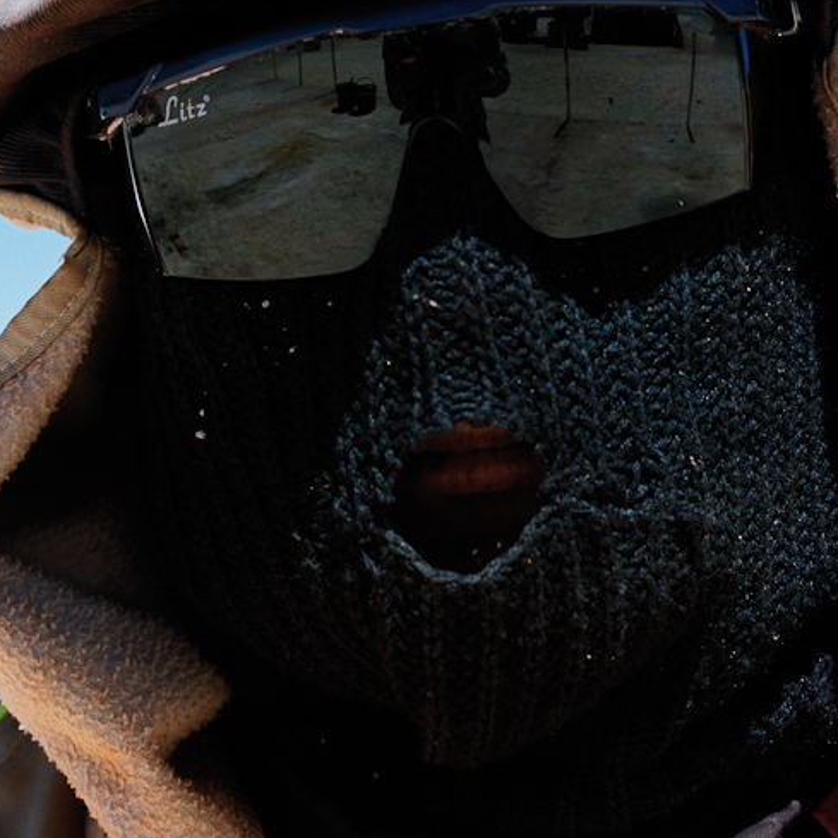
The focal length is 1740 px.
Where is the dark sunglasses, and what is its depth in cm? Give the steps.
Location: (468, 69)
Edges: (129, 173), (796, 31)
Size in pixels = sqrt((796 - 129)^2 + (173 - 31)^2) = 682 px
Physical size ≈ 15.8 cm
Distance = focal length * physical size / size in pixels = 1740 * 15.8 / 682 = 40.3 cm
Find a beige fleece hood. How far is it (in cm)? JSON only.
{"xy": [59, 348], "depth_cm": 43.0}
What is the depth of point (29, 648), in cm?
41.7
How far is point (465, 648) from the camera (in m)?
0.392
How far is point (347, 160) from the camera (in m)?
0.401
